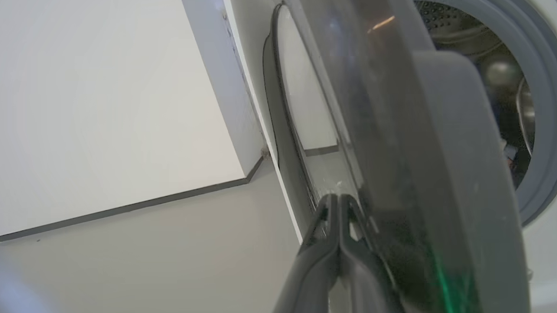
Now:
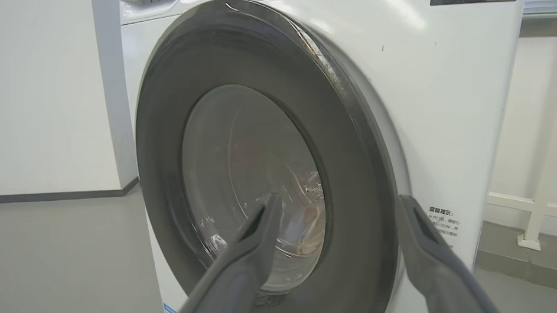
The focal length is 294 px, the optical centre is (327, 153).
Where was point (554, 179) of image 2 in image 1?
out of view
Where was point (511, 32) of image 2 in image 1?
out of view
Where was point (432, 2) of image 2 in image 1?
out of view
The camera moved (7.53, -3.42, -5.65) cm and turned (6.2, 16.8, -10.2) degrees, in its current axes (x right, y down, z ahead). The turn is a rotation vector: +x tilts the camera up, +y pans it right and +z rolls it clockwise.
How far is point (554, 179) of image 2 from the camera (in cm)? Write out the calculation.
Same point in image 1: out of view, so can't triangulate
Estimated depth ≈ 92.0 cm
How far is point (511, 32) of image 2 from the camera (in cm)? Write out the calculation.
Same point in image 1: out of view, so can't triangulate
Estimated depth ≈ 21.4 cm
